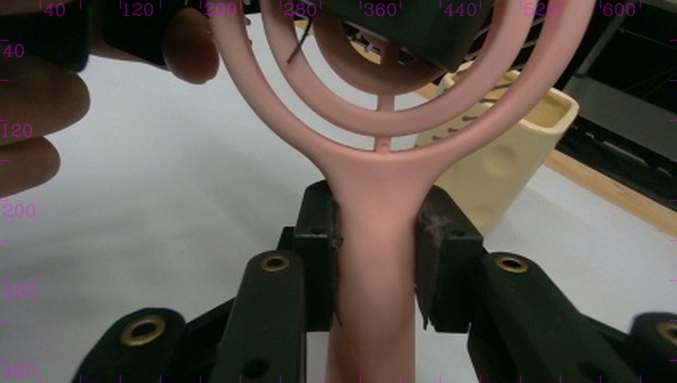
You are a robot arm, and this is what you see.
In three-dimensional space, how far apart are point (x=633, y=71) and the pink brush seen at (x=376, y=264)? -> About 69.8 in apart.
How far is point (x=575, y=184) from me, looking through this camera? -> It's about 14.8 in away.
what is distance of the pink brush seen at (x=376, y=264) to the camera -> Maybe 3.4 in.
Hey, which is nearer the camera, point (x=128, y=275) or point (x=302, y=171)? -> Point (x=128, y=275), by the look of it.
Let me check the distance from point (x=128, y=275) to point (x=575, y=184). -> 16.7 in or so.
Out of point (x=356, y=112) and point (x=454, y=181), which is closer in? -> Point (x=356, y=112) is the nearer one.
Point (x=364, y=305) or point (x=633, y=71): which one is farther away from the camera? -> Point (x=633, y=71) is the farther one.
